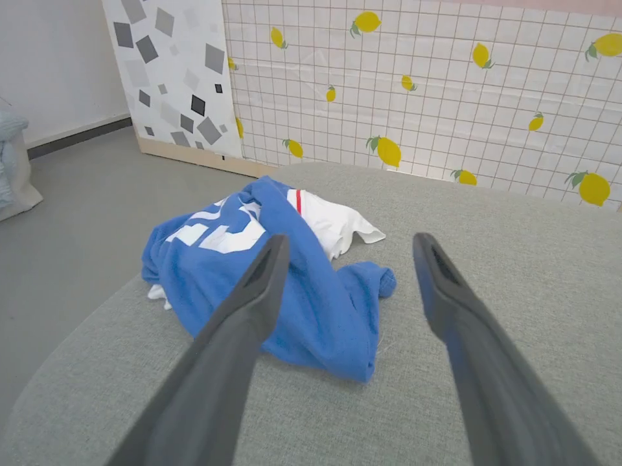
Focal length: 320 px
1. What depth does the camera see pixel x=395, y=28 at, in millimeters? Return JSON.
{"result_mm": 751}
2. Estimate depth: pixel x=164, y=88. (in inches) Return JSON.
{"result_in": 45.2}
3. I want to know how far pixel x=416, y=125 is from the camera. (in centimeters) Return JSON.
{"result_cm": 85.4}
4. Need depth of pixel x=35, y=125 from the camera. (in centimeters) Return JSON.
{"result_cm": 134.2}
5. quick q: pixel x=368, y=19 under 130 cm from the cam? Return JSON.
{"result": true}
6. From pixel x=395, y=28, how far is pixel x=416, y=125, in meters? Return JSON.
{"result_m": 0.248}
